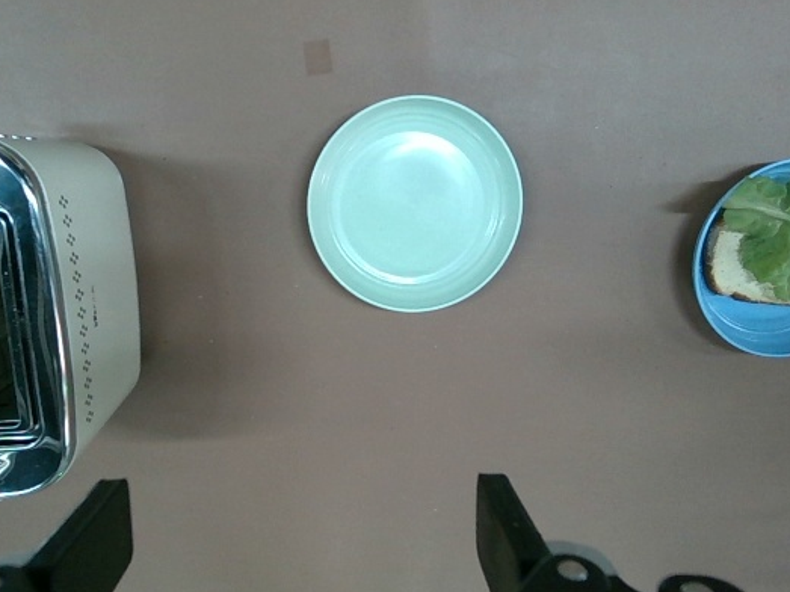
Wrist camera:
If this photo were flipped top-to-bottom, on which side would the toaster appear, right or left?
left

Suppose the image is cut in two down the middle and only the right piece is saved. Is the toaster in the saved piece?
no

